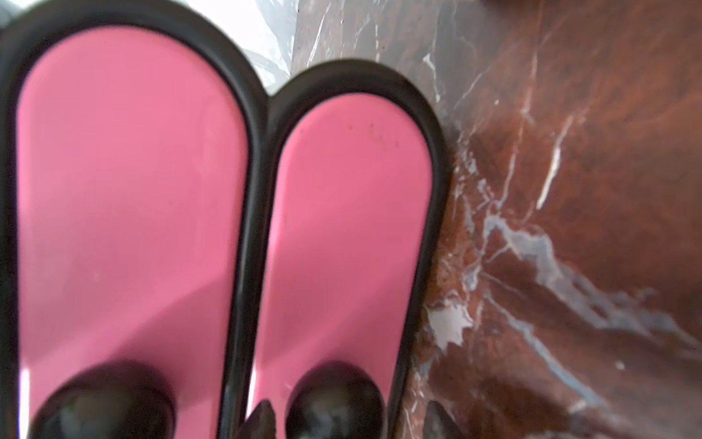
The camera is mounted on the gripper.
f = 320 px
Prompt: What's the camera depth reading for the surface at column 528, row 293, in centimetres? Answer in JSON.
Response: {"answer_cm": 7.9}

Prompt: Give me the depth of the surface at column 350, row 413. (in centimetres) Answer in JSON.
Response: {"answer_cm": 8.7}

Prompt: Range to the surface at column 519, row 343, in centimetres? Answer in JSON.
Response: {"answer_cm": 8.0}

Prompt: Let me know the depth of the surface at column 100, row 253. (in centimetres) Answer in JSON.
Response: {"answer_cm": 7.9}

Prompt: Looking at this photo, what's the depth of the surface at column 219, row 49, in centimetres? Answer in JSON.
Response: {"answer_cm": 8.1}

